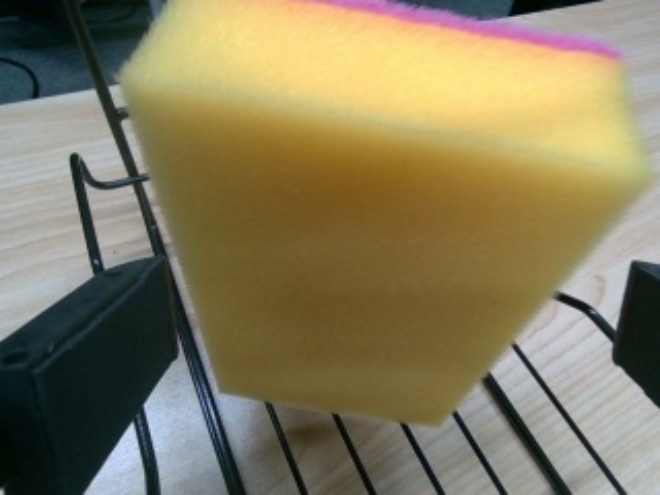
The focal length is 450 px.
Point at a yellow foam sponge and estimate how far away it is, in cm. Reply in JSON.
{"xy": [392, 149], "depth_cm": 5.7}
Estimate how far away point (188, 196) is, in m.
0.067
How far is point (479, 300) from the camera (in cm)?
7.9
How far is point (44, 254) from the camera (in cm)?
19.8
